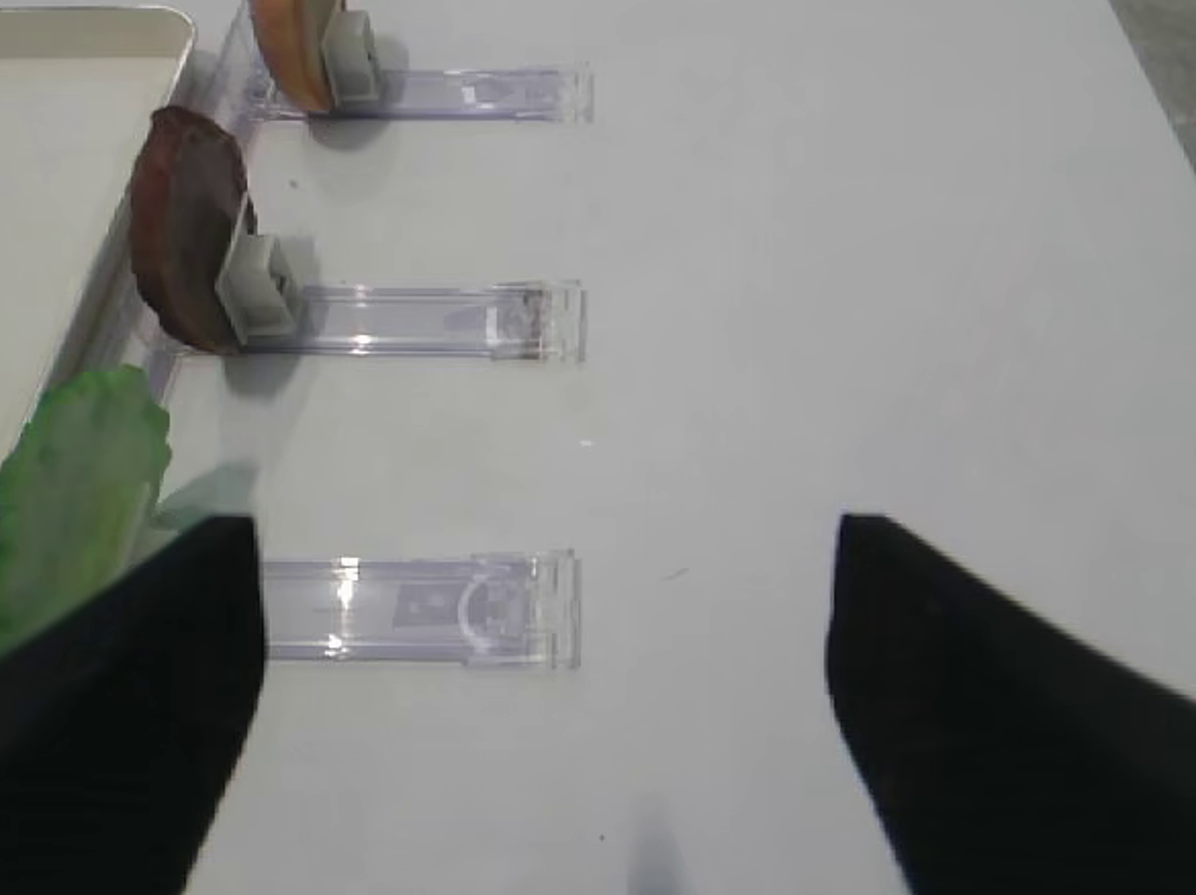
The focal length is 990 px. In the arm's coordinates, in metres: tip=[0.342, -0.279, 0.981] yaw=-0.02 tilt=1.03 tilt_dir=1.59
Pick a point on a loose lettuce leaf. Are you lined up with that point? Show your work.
Loose lettuce leaf: pixel (74, 497)
Spot straight below the gripper: below the image
Error right in the image ~ -0.140 m
Error up in the image ~ 0.089 m
Image right, in the arm's axes = (cos(yaw), sin(yaw)) = (cos(-0.02), sin(-0.02)) = (1.000, -0.020)
Image up, in the arm's axes = (-sin(yaw), cos(yaw)) = (0.020, 1.000)
Move = error right * image right + error up * image up = -0.140 * (1.000, -0.020) + 0.089 * (0.020, 1.000) = (-0.138, 0.092) m
Goal = tip + move = (0.342, -0.279) + (-0.138, 0.092) = (0.204, -0.187) m
Length of the move = sqrt((-0.138)**2 + 0.092**2) = 0.166 m
Lined up (within 0.02 m)? 0.166 >= 0.02, so no
